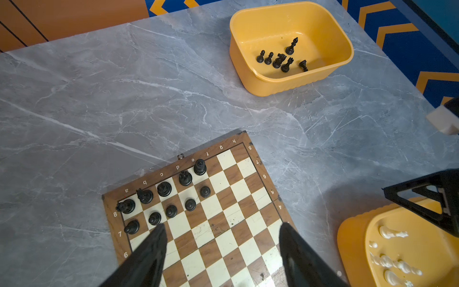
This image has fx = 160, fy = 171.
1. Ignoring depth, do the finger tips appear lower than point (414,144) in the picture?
yes
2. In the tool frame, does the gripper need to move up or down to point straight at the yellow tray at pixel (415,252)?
down
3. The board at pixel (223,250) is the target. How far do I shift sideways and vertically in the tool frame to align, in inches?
right by 0.1 in; down by 5.7 in
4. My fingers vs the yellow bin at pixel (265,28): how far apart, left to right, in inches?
right by 3.9 in
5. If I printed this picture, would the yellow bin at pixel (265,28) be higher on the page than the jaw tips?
yes
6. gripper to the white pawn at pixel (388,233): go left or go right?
right
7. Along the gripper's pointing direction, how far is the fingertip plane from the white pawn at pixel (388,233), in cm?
approximately 11.9 cm
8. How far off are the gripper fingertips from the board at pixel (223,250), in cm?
approximately 16.3 cm
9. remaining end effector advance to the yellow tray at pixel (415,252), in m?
approximately 0.103 m
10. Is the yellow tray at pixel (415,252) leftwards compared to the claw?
no
